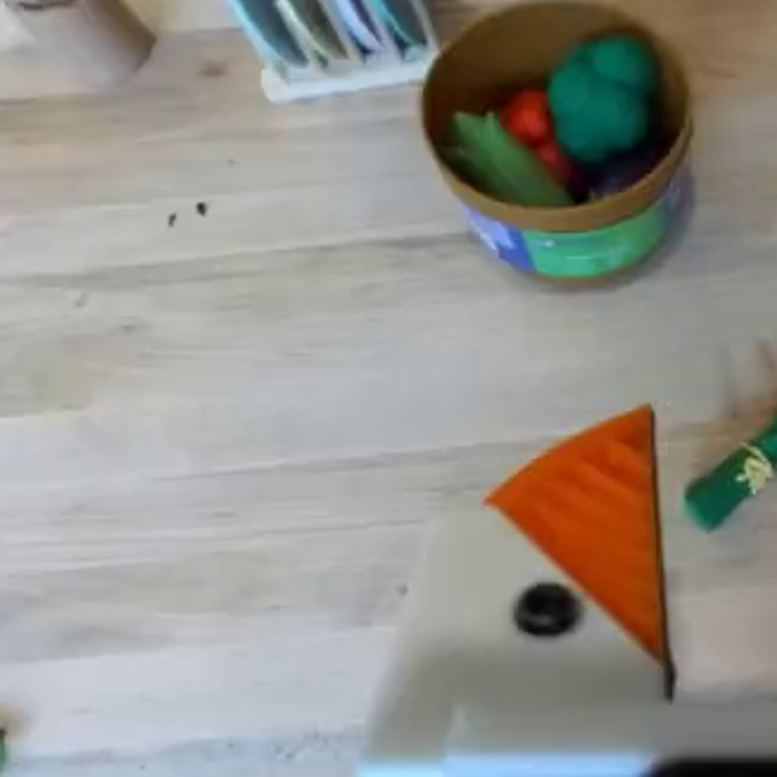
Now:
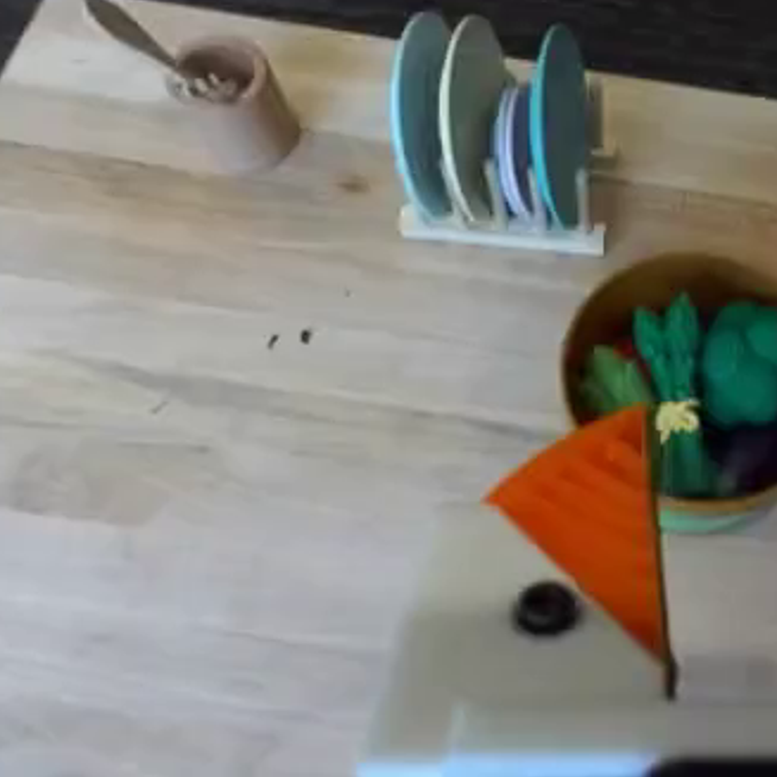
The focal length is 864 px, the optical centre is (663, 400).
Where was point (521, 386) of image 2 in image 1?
[416, 200]
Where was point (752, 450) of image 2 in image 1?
[625, 172]
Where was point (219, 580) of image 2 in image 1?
[173, 433]
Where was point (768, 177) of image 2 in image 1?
out of view
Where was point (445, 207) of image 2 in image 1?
[299, 56]
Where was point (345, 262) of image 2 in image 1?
[223, 138]
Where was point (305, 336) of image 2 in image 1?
[201, 208]
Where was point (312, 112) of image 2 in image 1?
[159, 17]
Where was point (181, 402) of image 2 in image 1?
[100, 294]
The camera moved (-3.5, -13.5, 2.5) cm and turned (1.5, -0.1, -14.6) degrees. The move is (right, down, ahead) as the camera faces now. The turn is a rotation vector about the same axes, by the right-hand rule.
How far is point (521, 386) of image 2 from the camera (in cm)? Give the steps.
Same point in image 1: (416, 200)
Lens distortion: small
With the camera's turn undone = (416, 200) rotated by (-1.5, 0.1, 14.6) degrees = (474, 168)
Shift in y = 168 − 386 = -218 px
Pixels from centre = 168 − 400 = -232 px
Depth = (focal length × move down − pixels from centre × move ahead) ÷ shift = (864 × (-13.5) − (-232) × 2.5) ÷ (-218) = (-11664 − (-580)) ÷ (-218) = -11084 ÷ (-218) = 50.8 cm
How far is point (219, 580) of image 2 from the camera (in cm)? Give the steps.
Same point in image 1: (173, 433)
Lens distortion: small
With the camera's turn undone = (173, 433) rotated by (-1.5, 0.1, 14.6) degrees = (180, 331)
Shift in y = 331 − 580 = -249 px
Pixels from centre = 331 − 400 = -69 px
Depth = (focal length × move down − pixels from centre × move ahead) ÷ shift = (864 × (-13.5) − (-69) × 2.5) ÷ (-249) = (-11664 − (-172.5)) ÷ (-249) = -11491.5 ÷ (-249) = 46.2 cm
